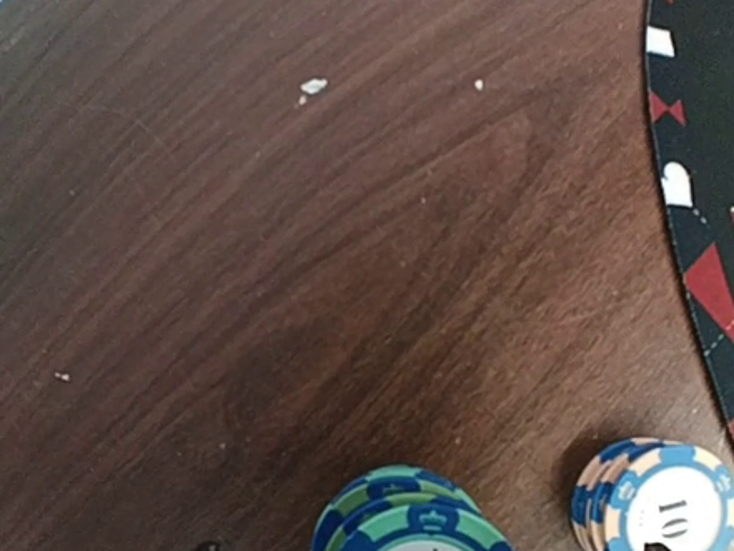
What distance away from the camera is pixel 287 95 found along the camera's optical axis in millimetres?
182

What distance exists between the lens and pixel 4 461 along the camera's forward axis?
0.534 feet

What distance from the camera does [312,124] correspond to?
0.178 meters

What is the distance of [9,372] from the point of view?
0.559 ft

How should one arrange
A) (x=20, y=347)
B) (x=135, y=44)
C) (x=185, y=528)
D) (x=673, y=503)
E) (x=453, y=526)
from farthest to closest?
(x=135, y=44), (x=20, y=347), (x=185, y=528), (x=673, y=503), (x=453, y=526)

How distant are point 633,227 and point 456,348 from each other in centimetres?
6.7

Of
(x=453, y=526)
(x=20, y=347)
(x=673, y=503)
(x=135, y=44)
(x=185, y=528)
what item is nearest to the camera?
(x=453, y=526)

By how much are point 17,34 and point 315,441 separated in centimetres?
22.5

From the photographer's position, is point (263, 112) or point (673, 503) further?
point (263, 112)

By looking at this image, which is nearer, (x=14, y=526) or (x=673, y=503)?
(x=673, y=503)

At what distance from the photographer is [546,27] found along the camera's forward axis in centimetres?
17.9

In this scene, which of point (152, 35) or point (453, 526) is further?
point (152, 35)

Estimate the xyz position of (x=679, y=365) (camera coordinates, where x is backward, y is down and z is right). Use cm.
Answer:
(-14.6, 2.7, 9.2)

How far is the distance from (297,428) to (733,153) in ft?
0.545

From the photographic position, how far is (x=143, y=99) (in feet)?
0.624

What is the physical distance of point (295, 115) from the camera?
18.0 cm

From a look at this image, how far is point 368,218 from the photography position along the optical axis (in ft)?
0.551

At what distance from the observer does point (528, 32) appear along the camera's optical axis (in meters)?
0.179

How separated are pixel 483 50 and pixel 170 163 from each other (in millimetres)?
113

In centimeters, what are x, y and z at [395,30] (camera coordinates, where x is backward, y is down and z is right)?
(-18.5, -8.6, 0.9)

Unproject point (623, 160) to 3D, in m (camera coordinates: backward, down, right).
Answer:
(-0.164, -0.037, 0.081)

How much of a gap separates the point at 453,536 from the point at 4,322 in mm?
170

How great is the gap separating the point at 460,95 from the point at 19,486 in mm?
200
